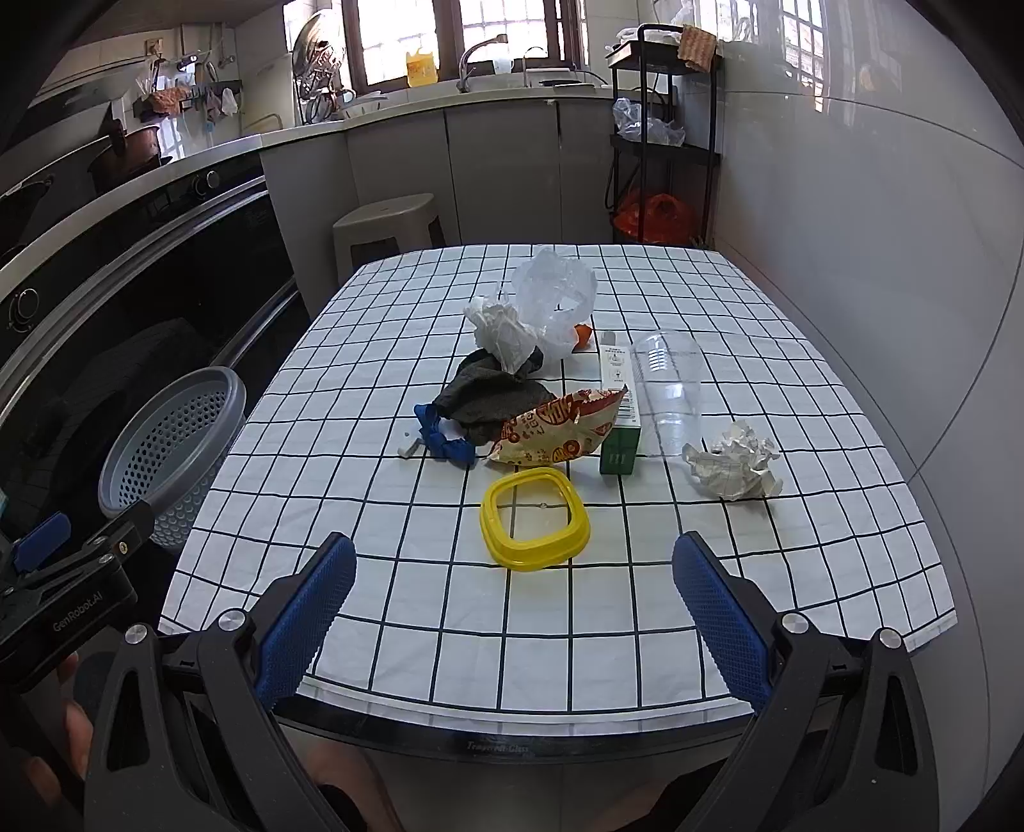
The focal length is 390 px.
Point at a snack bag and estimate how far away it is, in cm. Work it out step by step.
Pixel: (560, 434)
Opposite edges: (549, 401), (570, 461)
Span in pixels = √((570 - 549)² + (461 - 401)²) = 64 px
Actual span ≈ 4.4 cm
Depth = focal length · actual span / span in pixels = 390 · 4.4 / 64 = 26.8 cm
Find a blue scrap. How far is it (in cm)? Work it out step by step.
Pixel: (442, 442)
Opposite edges: (415, 414), (469, 467)
Span in pixels = √((469 - 415)² + (467 - 414)²) = 76 px
Actual span ≈ 6.1 cm
Depth = focal length · actual span / span in pixels = 390 · 6.1 / 76 = 31.3 cm
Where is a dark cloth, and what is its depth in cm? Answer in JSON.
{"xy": [490, 397], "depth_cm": 32.9}
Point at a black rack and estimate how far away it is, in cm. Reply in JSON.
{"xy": [689, 155], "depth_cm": 69.8}
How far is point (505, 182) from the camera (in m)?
1.094
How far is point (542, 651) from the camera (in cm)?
20.3
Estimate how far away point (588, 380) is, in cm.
36.9
